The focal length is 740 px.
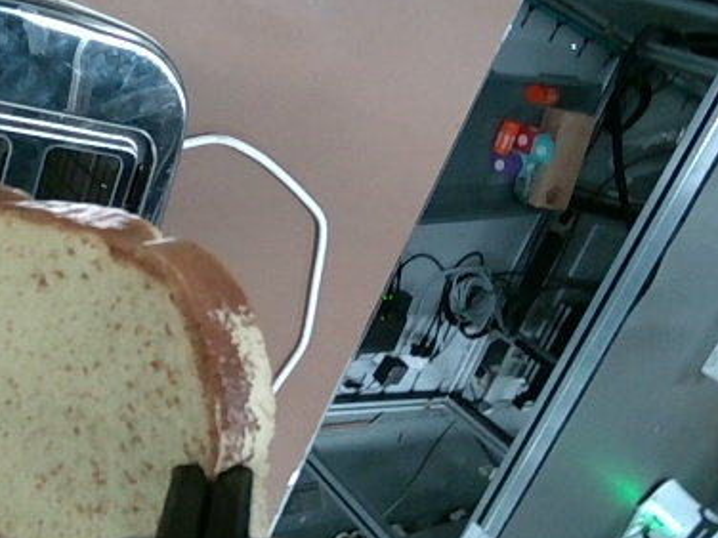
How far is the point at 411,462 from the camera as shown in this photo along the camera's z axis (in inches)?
101.41

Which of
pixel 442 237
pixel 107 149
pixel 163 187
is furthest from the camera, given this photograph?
pixel 442 237

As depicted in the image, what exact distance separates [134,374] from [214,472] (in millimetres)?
30

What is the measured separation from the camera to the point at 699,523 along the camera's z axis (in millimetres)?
1746

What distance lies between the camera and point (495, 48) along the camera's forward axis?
0.720 m

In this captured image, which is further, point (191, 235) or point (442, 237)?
point (442, 237)

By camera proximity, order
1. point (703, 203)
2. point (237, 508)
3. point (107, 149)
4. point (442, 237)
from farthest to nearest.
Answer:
point (442, 237) → point (703, 203) → point (107, 149) → point (237, 508)

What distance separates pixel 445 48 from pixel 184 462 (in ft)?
1.927

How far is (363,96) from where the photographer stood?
643mm

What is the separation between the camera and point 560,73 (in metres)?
1.916

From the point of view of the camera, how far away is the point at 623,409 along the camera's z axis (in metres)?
1.426

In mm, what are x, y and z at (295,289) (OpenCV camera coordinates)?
(-62, 19, 704)

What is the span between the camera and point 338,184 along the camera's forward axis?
2.214ft

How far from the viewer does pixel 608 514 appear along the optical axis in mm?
1673

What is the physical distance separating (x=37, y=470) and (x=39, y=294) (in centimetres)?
4.6

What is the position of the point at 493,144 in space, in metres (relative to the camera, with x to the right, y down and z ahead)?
(0.327, -0.310, 1.868)

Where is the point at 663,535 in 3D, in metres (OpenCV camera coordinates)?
(0.672, 0.593, 1.761)

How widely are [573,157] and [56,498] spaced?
6.194ft

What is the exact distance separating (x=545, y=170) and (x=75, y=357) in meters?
1.826

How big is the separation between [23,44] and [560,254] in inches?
84.68

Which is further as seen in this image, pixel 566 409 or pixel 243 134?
pixel 566 409

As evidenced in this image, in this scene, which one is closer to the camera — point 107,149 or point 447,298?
point 107,149

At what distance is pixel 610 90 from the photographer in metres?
2.049
